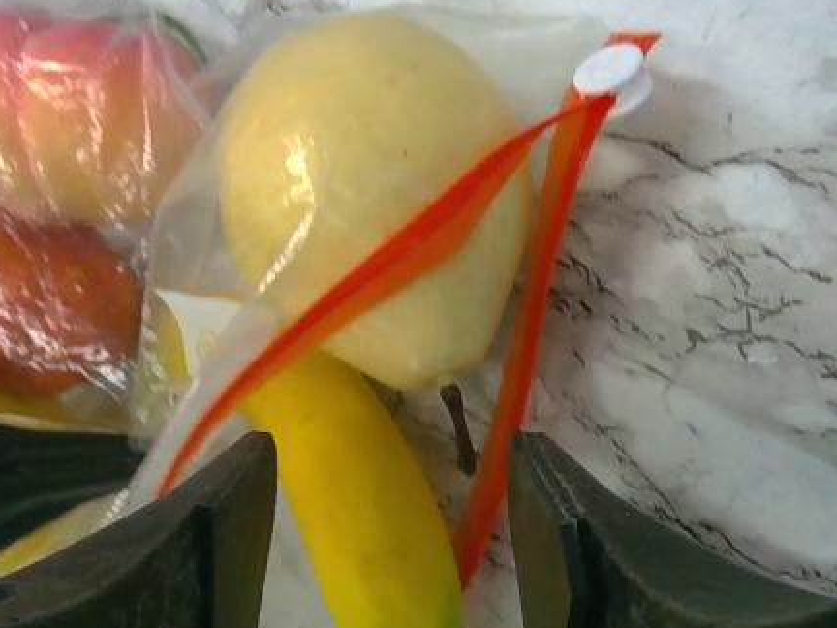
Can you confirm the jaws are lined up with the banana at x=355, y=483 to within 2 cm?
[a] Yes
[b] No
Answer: b
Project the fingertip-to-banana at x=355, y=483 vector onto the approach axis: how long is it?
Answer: 1.0 cm
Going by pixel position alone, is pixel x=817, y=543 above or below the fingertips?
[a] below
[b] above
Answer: a
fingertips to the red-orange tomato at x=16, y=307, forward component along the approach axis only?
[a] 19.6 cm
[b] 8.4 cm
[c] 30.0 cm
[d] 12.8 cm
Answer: b
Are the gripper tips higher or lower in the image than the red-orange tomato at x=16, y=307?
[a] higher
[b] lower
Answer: b
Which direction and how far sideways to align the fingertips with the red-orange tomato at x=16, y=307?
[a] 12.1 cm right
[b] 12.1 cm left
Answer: b
